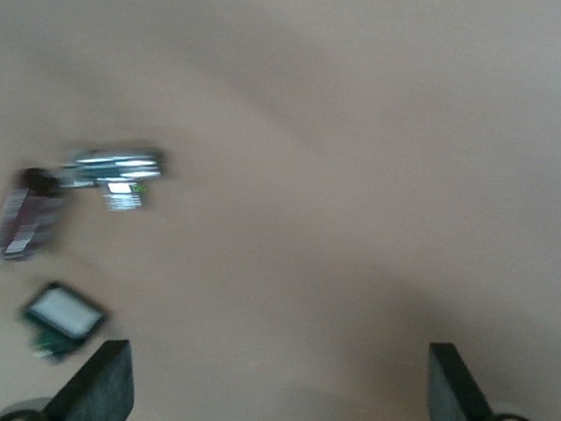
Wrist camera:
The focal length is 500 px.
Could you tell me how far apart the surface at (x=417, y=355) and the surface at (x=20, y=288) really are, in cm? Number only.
30.1
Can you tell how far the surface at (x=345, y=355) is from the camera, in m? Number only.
0.356
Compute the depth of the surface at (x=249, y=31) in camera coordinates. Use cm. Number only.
27.4
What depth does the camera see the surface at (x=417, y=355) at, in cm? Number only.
34.2
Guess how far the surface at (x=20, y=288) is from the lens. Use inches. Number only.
15.7
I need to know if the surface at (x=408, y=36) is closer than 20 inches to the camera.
yep
